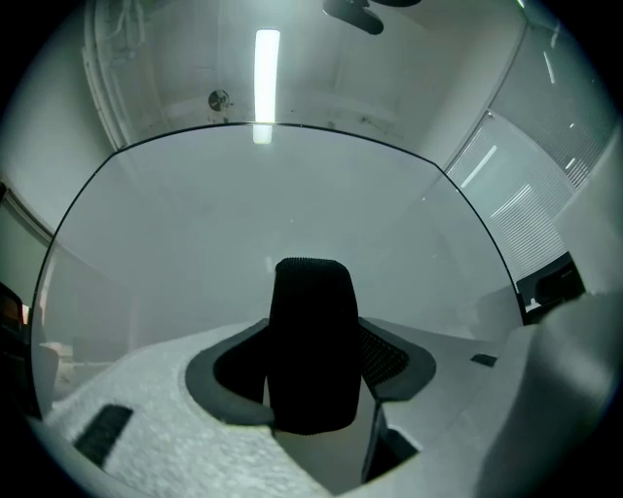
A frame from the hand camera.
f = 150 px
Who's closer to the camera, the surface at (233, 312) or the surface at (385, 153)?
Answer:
surface at (233, 312)
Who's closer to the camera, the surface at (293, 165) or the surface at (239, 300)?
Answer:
surface at (239, 300)
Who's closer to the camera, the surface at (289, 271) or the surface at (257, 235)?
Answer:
surface at (289, 271)
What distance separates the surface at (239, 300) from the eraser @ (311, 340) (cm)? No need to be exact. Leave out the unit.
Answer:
6
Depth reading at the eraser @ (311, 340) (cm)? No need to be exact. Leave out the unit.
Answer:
9
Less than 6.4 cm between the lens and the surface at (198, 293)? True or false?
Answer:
False
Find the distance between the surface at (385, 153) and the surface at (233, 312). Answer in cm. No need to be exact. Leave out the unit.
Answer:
46
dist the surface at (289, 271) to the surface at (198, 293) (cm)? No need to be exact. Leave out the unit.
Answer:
8
